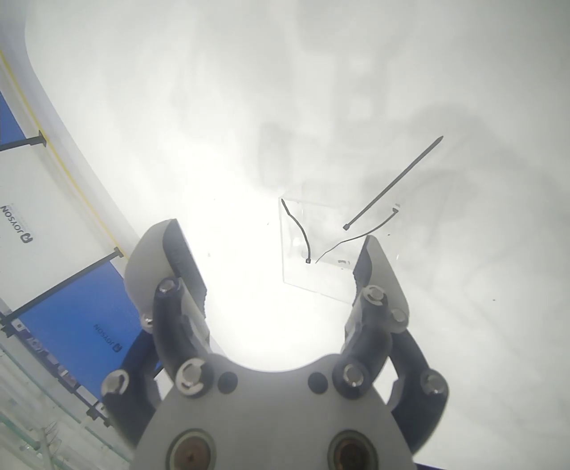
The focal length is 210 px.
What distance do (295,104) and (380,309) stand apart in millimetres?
159

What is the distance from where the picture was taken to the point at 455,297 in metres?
0.180

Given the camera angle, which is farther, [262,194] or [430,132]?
[262,194]

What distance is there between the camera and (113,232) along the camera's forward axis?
2364 millimetres

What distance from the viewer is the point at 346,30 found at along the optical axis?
5.07 inches

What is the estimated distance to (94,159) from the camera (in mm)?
361

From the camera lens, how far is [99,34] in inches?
8.67

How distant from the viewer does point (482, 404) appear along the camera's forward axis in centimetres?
22.0

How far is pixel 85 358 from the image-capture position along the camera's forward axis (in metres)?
2.114

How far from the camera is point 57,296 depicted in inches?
80.95

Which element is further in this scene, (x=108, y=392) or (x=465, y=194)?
(x=465, y=194)

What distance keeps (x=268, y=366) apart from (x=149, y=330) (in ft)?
1.406

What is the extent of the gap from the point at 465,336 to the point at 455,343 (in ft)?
0.043

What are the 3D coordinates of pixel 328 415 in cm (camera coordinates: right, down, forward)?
(1.3, 4.6, 5.2)

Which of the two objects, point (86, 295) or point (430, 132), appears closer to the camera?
point (430, 132)

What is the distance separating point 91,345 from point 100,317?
297 mm

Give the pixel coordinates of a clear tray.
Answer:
[321, 277]

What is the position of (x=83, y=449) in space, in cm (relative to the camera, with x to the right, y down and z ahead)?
(-325.2, 362.4, 308.3)
